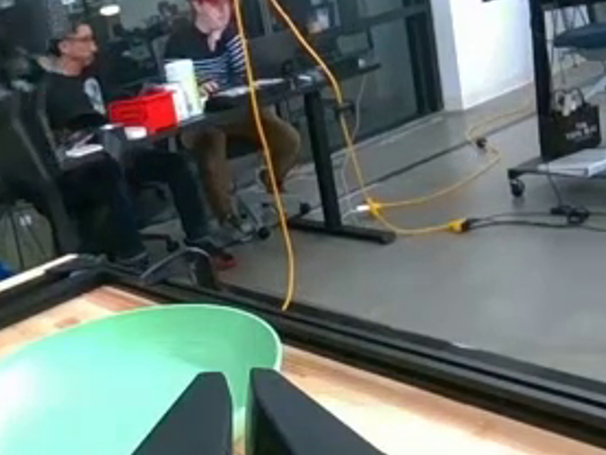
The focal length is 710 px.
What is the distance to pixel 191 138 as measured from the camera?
2843 mm

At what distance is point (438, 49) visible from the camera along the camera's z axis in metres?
5.13

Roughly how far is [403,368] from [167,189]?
8.438 feet

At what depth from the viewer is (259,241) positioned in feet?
11.76

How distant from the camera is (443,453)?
16.50 inches

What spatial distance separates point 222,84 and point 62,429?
2.61m

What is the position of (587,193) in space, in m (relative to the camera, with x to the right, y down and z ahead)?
(1.247, -0.143, 3.499)

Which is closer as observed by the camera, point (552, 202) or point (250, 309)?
point (250, 309)

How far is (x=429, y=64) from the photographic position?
527.1 centimetres

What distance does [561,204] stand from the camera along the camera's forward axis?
335.1cm

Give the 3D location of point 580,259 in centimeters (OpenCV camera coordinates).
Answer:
(98.4, 12.3, 280.8)

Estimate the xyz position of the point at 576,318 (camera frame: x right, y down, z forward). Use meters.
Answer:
(0.830, 0.288, 2.388)

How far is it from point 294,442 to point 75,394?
51.9 centimetres

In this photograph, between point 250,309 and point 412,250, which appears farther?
point 412,250

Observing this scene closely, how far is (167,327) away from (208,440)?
1.728 ft

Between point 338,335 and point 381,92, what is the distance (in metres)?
4.63

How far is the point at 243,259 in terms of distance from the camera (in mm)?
3399

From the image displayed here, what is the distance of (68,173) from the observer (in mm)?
2554

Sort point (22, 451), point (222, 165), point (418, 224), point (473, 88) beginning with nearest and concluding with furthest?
point (22, 451)
point (222, 165)
point (418, 224)
point (473, 88)

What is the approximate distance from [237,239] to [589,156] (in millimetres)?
1619

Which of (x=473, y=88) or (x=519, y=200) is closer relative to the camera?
(x=519, y=200)

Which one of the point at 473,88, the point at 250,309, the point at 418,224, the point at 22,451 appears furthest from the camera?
the point at 473,88

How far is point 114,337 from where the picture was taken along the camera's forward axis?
596 mm
